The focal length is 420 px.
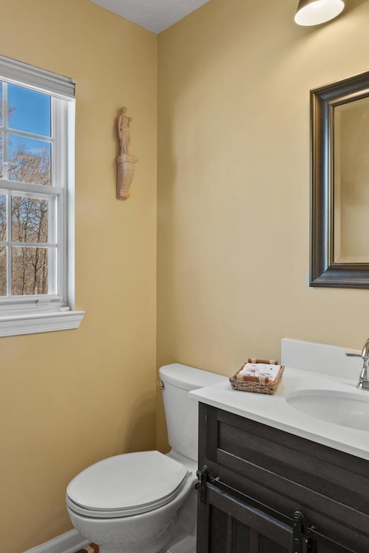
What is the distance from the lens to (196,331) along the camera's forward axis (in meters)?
2.09

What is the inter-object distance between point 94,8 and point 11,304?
1.48m

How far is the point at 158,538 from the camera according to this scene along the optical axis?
5.35 feet

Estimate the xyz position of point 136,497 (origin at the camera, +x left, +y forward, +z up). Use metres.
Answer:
(0.17, 1.54, -0.80)

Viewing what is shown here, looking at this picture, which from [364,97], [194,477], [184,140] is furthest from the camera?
[184,140]

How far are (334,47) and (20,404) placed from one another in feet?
6.24

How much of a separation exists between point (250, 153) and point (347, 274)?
689 mm

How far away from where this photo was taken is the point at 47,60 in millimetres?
1851

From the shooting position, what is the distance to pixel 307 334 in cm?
161

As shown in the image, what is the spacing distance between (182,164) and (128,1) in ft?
2.67

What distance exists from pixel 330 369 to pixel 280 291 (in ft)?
1.20

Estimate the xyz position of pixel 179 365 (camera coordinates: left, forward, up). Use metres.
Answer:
(0.02, 2.13, -0.45)

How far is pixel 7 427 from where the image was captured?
179cm

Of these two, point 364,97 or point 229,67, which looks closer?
point 364,97

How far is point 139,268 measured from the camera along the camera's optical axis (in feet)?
7.40

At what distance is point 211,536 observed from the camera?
1326mm

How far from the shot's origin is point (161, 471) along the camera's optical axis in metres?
1.72

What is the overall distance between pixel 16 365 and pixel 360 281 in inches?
56.3

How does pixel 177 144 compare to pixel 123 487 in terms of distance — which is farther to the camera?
pixel 177 144

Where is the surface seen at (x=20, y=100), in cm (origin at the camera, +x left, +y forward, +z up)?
(74, 186, 79)

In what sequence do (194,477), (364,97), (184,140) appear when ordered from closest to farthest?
(364,97), (194,477), (184,140)

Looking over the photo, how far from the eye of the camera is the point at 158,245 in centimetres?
232
